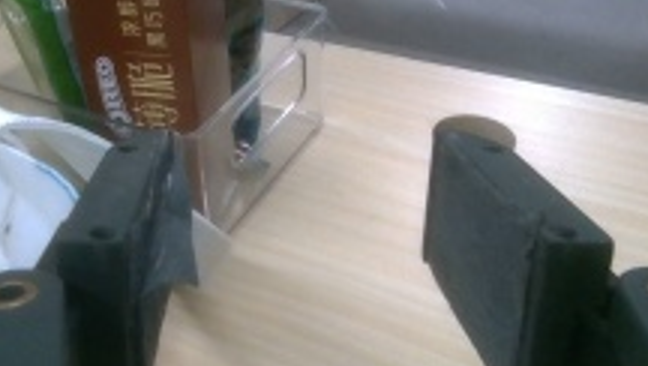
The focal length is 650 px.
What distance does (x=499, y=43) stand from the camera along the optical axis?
194.3 cm

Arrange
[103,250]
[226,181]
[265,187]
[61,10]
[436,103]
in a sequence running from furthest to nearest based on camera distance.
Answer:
[436,103]
[265,187]
[226,181]
[61,10]
[103,250]

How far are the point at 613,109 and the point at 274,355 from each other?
0.29 meters

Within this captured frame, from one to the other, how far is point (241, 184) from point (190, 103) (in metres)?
0.09

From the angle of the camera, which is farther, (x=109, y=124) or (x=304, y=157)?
(x=304, y=157)

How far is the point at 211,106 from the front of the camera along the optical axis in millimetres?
296

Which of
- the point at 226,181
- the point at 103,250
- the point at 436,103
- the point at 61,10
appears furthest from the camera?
the point at 436,103

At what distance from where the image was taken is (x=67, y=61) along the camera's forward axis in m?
0.29

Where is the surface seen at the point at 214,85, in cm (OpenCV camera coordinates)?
(-5.1, -4.5, 29.5)

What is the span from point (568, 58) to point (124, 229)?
77.58 inches

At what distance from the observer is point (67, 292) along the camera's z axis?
0.07 metres

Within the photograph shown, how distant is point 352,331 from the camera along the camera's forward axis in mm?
296

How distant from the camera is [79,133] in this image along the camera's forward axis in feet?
0.62

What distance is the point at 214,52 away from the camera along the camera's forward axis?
0.29 m

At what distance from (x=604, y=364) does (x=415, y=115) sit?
0.36 m

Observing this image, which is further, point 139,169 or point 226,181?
point 226,181

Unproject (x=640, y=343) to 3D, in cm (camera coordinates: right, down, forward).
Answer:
(3.0, 1.5, 6.7)

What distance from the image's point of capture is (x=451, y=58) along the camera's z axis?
187.6 centimetres

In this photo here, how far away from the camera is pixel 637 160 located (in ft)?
1.31

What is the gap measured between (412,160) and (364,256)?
0.09 metres

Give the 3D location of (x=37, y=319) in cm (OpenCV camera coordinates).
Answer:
(-2.8, 1.3, 6.2)

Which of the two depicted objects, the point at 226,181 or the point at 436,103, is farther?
the point at 436,103

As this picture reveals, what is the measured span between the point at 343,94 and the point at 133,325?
387 millimetres
